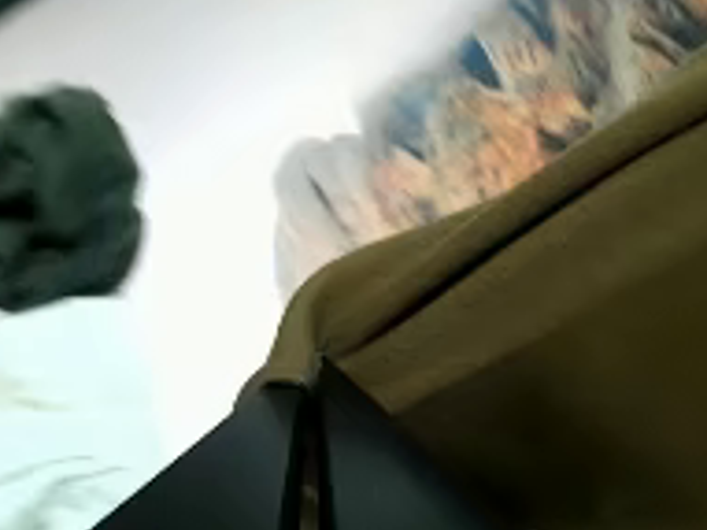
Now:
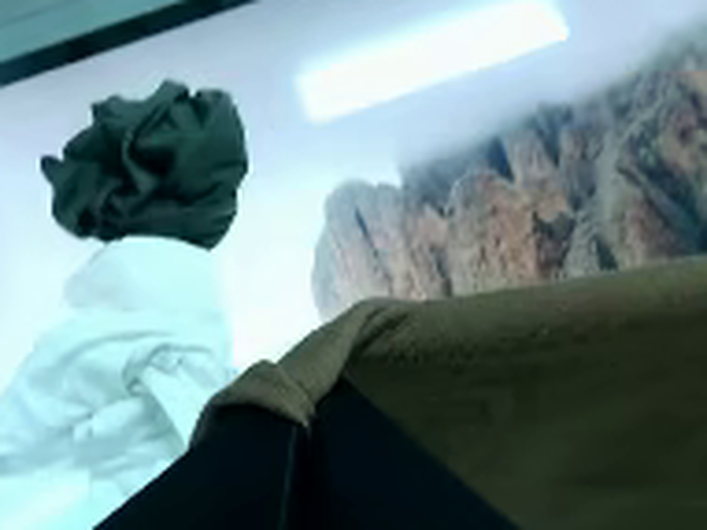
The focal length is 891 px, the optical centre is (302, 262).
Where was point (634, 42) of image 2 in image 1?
out of view
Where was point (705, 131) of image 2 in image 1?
out of view
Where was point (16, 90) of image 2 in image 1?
out of view
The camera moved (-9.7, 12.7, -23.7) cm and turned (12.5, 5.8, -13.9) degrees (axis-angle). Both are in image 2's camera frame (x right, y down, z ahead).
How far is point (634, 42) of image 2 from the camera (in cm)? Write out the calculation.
In image 1: out of view, so can't triangulate
Depth by eye ≈ 91.3 cm
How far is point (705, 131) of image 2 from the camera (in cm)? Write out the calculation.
In image 1: out of view, so can't triangulate
Depth by eye ≈ 83.8 cm
